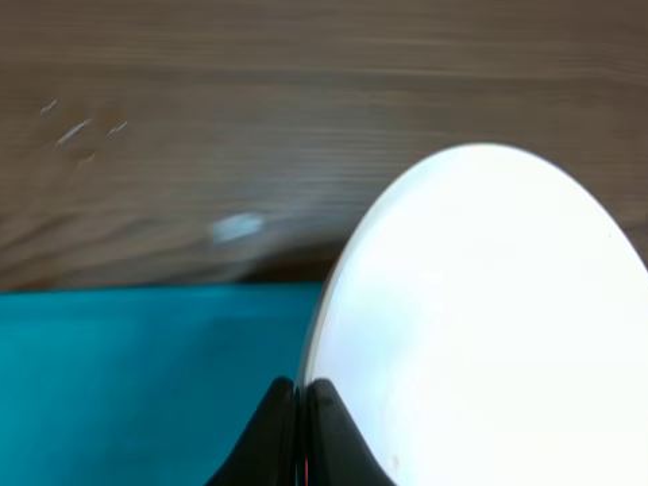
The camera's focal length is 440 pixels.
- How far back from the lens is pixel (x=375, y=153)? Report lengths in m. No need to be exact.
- I'd estimate 0.28 m.
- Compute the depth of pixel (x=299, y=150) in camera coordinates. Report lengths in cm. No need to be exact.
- 27 cm or so.
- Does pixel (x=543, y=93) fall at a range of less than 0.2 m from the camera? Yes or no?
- No
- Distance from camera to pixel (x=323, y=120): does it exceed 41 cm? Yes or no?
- No
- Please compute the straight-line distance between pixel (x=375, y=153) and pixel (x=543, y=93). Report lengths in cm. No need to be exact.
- About 13 cm.
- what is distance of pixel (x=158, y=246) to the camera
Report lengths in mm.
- Close to 244 mm.
